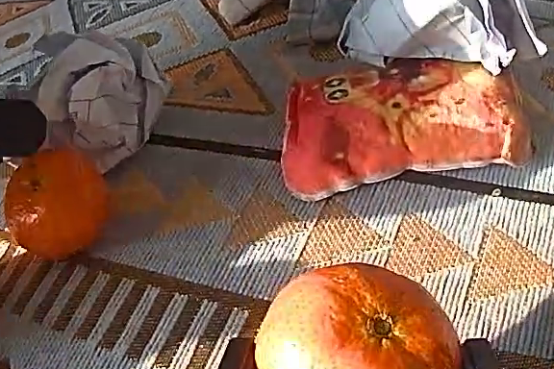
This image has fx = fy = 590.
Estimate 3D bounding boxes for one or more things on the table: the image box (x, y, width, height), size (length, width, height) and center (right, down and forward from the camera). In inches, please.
red snack packet: [282, 59, 250, 141]; [3.2, 1.5, 0.9]; [1.6, -0.7, 7.7] in

